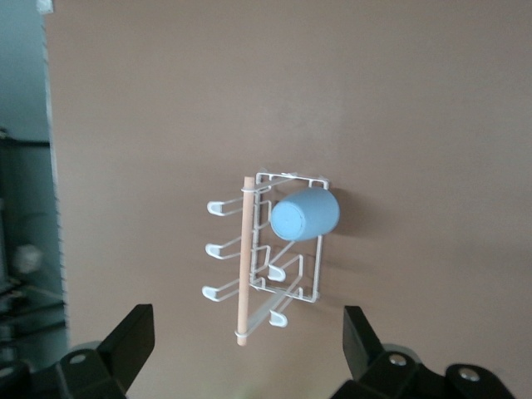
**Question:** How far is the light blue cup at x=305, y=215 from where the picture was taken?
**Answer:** 42.1 cm

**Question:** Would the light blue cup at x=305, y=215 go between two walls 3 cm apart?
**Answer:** no

